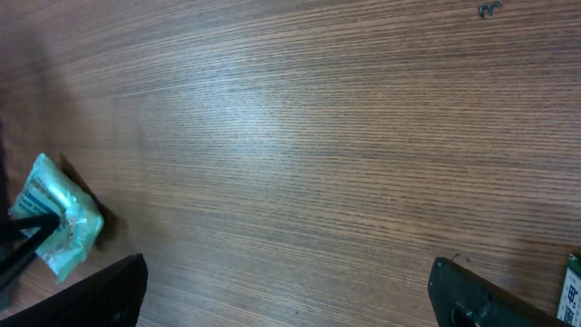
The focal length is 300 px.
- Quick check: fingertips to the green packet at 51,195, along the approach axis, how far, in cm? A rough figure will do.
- 19 centimeters forward.
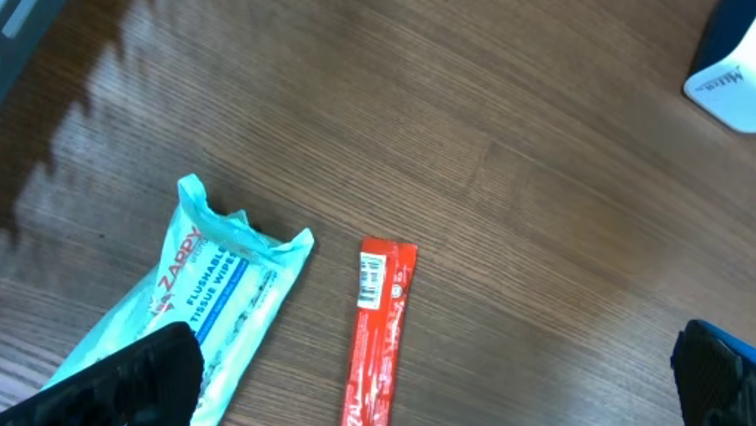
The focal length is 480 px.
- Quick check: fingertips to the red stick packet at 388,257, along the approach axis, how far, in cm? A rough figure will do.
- 17 centimeters forward.
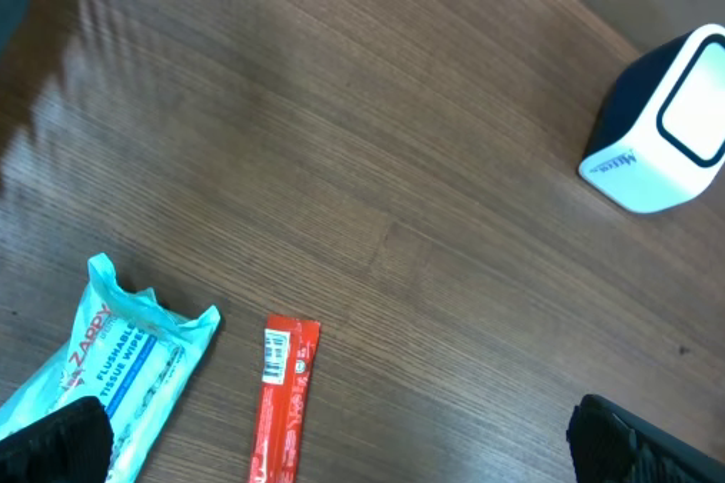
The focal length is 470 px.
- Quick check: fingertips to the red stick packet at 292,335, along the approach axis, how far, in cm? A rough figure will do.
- 17 centimeters forward.
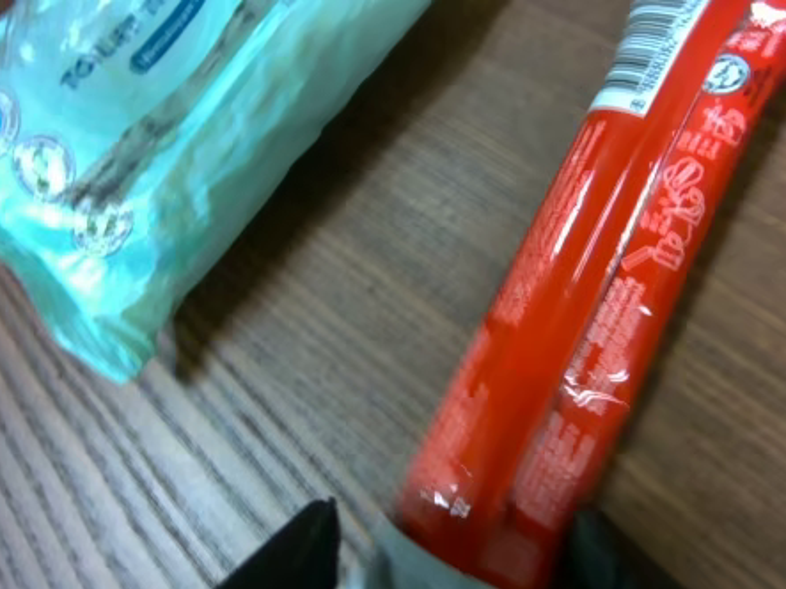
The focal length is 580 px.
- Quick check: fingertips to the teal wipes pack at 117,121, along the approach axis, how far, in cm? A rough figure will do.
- 4 centimeters forward.
